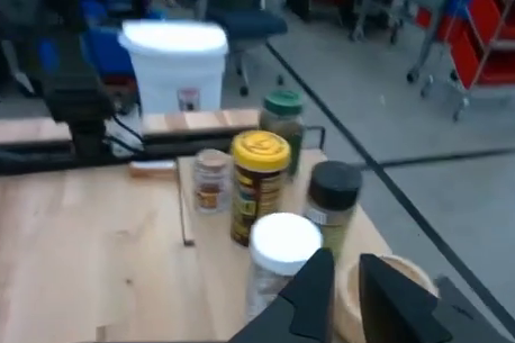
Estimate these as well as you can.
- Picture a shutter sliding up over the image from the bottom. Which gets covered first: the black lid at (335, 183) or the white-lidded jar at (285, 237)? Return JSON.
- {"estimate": "the white-lidded jar"}
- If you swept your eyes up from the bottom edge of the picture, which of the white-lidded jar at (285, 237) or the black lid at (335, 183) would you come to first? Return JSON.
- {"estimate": "the white-lidded jar"}
